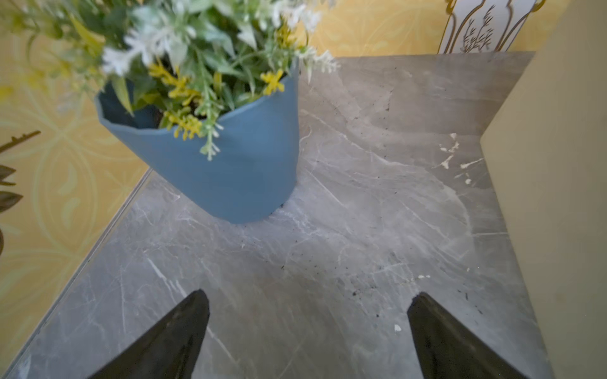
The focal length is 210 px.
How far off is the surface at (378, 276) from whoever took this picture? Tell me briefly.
Approximately 16.7 cm.

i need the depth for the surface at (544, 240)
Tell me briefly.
I'd estimate 14.8 cm.

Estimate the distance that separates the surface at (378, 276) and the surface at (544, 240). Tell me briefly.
My estimate is 11.5 cm.

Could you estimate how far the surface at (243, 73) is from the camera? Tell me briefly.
That's 9.5 cm.

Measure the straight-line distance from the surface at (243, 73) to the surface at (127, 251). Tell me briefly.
They're about 20.8 cm apart.

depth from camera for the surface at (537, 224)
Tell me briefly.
I'd say 15.5 cm.

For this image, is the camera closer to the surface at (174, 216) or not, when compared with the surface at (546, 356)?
Nope

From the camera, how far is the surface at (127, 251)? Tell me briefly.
It's about 20.3 cm away.

